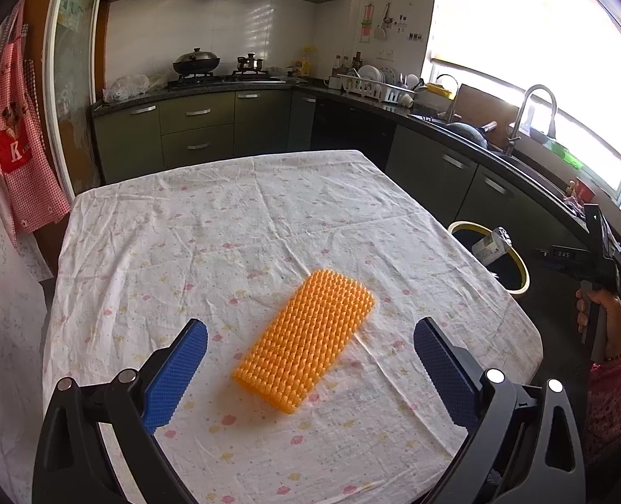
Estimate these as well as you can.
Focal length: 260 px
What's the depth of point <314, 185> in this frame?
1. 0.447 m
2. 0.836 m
1.
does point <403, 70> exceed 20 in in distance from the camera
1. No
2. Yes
2.
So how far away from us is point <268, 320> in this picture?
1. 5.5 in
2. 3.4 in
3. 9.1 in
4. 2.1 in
3.
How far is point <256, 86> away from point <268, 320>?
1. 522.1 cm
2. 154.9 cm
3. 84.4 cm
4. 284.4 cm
2.
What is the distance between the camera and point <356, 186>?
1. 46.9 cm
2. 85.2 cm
1.
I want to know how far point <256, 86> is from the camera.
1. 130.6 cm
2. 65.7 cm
1.
